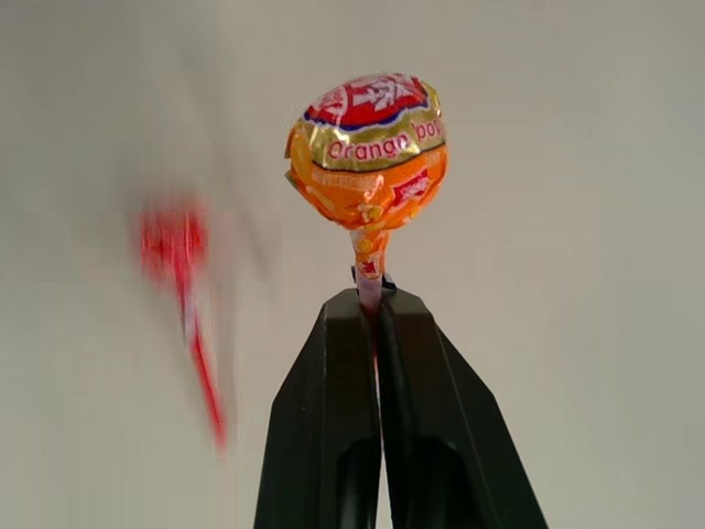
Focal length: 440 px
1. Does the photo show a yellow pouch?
Nope
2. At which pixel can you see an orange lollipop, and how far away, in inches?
column 366, row 149, 3.2 inches
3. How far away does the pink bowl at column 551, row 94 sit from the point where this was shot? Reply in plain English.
I can't spot any pink bowl.
